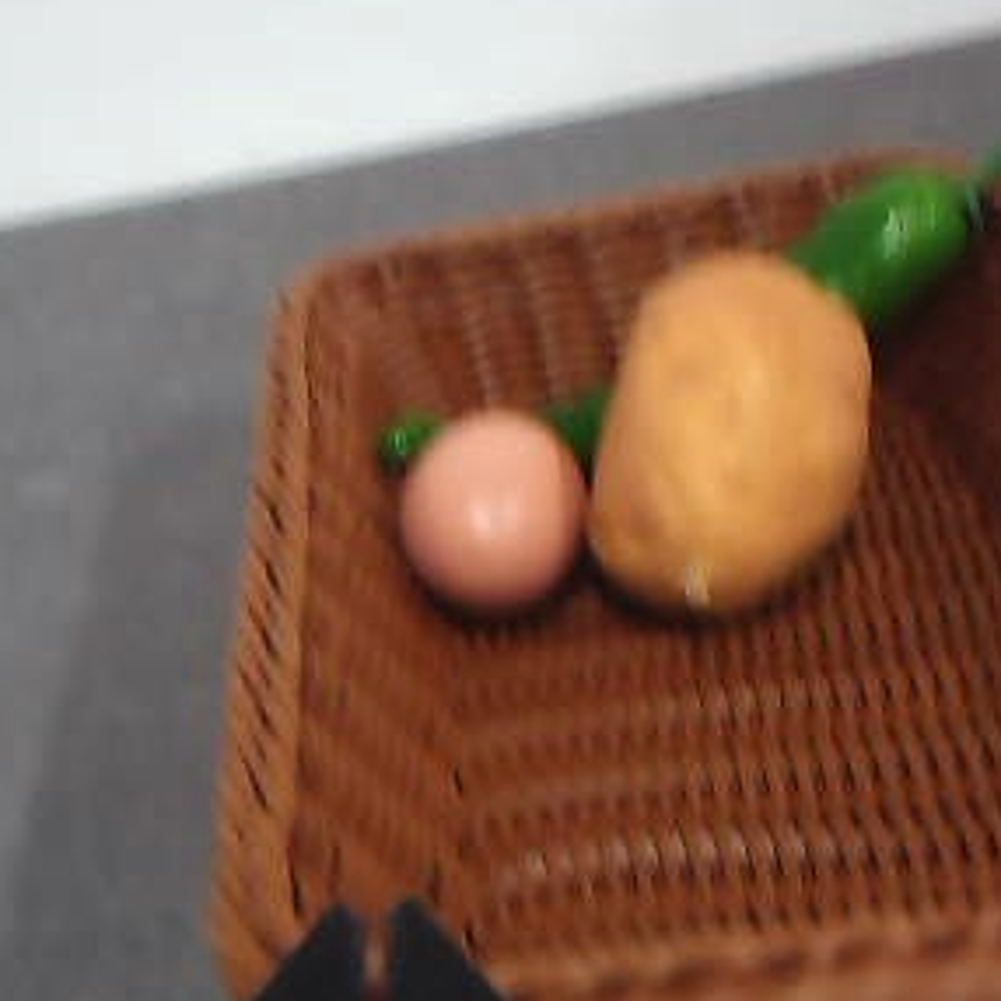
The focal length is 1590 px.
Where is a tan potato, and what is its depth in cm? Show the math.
Pixel: (736, 446)
Opposite edges: (614, 403), (863, 471)
Size in pixels = sqrt((863 - 614)^2 + (471 - 403)^2) = 258 px
True size: about 5.3 cm
Depth = focal length * true size / size in pixels = 1590 * 5.3 / 258 = 32.7 cm
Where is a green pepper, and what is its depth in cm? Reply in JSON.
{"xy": [904, 225], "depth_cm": 39.5}
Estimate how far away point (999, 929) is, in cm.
20.1
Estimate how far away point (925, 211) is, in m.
0.395
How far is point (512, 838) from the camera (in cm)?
30.9
